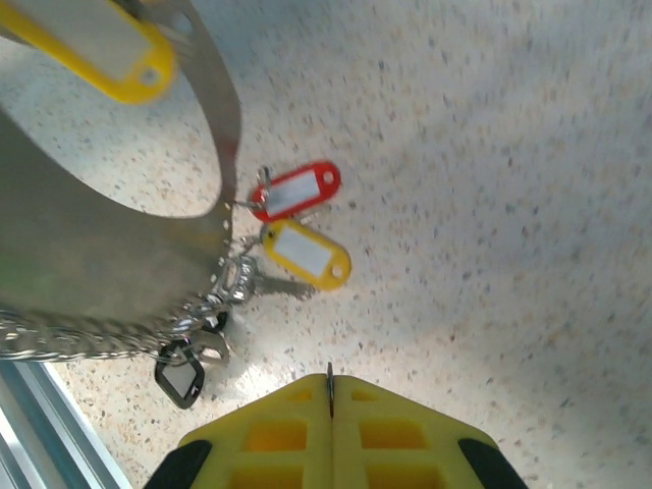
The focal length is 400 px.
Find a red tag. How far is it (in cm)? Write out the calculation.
Position in the image: (309, 185)
Edges: (264, 204), (339, 172)
Apparent span = sqrt((339 - 264)^2 + (204 - 172)^2) = 82 px
Actual span ≈ 4.3 cm
Distance from the camera = focal length * actual span / apparent span = 400 * 4.3 / 82 = 21.0 cm
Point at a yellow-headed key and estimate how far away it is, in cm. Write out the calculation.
Position in the image: (304, 252)
Edges: (293, 274), (317, 234)
Apparent span = sqrt((317 - 293)^2 + (274 - 234)^2) = 47 px
Actual span ≈ 2.3 cm
Distance from the camera = focal length * actual span / apparent span = 400 * 2.3 / 47 = 19.6 cm
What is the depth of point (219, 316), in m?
0.20
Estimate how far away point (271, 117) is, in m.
0.22
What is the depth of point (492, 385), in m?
0.16
